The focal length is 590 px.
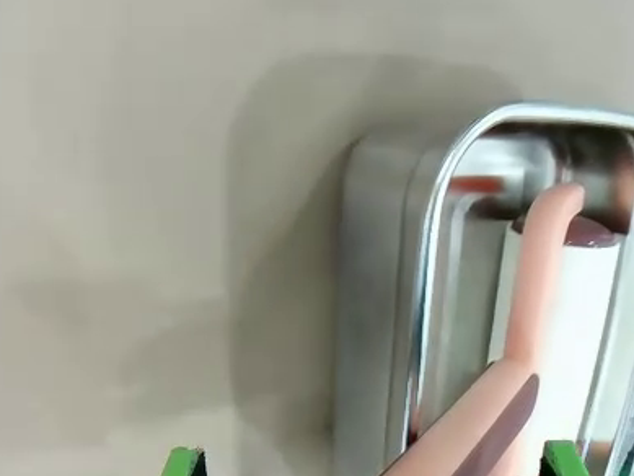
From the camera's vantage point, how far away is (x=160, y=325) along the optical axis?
0.555 feet

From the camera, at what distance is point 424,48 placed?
192mm

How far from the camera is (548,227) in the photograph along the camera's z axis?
18.1 cm

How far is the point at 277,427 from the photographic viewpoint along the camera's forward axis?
199 mm

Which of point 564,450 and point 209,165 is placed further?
point 209,165

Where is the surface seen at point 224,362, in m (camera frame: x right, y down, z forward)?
(-0.030, 0.039, 0.183)

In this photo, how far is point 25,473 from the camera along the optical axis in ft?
0.508

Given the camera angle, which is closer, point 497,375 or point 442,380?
point 497,375

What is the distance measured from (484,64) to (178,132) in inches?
4.54

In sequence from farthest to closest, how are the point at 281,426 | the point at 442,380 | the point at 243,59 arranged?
the point at 442,380
the point at 281,426
the point at 243,59

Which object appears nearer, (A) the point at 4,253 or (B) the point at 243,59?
(A) the point at 4,253

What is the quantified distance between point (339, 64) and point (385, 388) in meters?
0.098

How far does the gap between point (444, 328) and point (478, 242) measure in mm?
36

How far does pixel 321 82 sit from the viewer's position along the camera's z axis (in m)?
0.176

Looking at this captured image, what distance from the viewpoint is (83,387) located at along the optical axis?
16.0 centimetres

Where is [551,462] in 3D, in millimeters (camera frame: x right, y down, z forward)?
(52, 49, 117)

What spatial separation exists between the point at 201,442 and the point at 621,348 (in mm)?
168

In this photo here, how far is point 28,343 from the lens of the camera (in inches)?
5.89

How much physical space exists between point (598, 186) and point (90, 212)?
183mm

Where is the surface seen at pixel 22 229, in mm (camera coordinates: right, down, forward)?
(-77, -4, 143)

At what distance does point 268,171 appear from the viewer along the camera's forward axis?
0.575ft

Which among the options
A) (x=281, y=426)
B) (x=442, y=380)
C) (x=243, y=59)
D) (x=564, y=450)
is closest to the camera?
(x=564, y=450)

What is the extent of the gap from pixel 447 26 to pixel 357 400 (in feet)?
0.425
